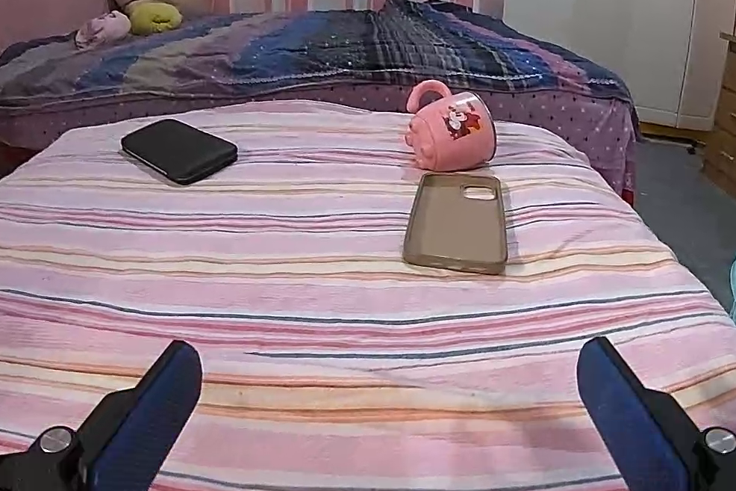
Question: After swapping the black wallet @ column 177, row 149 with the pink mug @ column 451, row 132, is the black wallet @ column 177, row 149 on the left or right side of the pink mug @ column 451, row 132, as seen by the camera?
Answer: right

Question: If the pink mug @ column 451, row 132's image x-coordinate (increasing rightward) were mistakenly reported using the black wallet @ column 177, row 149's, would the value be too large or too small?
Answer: too small

